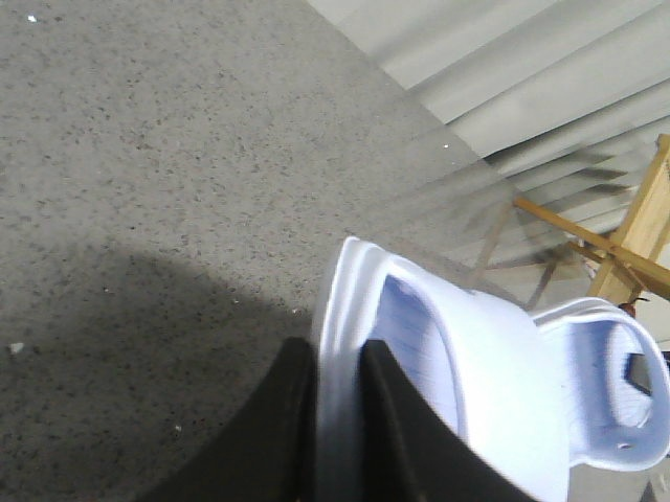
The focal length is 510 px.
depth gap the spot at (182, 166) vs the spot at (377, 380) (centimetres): 19.7
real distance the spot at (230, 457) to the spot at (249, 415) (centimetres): 1.2
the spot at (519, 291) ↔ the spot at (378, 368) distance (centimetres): 77.8
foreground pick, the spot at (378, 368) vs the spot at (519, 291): spot at (378, 368)
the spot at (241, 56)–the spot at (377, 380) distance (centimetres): 33.1
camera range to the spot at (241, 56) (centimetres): 37.6
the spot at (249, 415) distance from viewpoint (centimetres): 8.1
